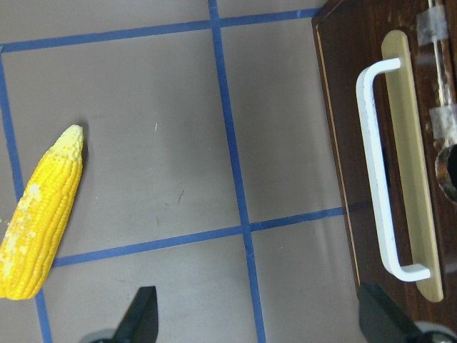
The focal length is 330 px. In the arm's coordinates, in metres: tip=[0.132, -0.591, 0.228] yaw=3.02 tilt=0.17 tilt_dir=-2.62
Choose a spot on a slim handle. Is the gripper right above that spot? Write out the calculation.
Slim handle: at (415, 271)
Spot straight below the gripper: (216, 219)
Error right in the picture ≈ 0.137 m
Error up in the picture ≈ -0.020 m
Picture right, in the arm's axes = (cos(yaw), sin(yaw)) = (cos(3.02), sin(3.02)) = (-0.993, 0.121)
Picture up, in the arm's axes = (-sin(yaw), cos(yaw)) = (-0.121, -0.993)
Move = error right × picture right + error up × picture up = 0.137 × (-0.993, 0.121) + (-0.020) × (-0.121, -0.993) = (-0.134, 0.036) m
New position = tip + move = (0.132, -0.591) + (-0.134, 0.036) = (-0.002, -0.555) m
Length of the move = √((-0.134)² + 0.036²) = 0.139 m
Lined up (within 0.02 m)? 0.139 ≥ 0.02, so no
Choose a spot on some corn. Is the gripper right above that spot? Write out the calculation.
Corn: at (33, 234)
Spot straight below the gripper: (216, 219)
Error right in the picture ≈ -0.183 m
Error up in the picture ≈ -0.001 m
Picture right, in the arm's axes = (cos(yaw), sin(yaw)) = (cos(3.02), sin(3.02)) = (-0.993, 0.121)
Picture up, in the arm's axes = (-sin(yaw), cos(yaw)) = (-0.121, -0.993)
Move = error right × picture right + error up × picture up = -0.183 × (-0.993, 0.121) + (-0.001) × (-0.121, -0.993) = (0.182, -0.021) m
New position = tip + move = (0.132, -0.591) + (0.182, -0.021) = (0.314, -0.612) m
Length of the move = √(0.182² + (-0.021)²) = 0.183 m
Lined up (within 0.02 m)? 0.183 ≥ 0.02, so no
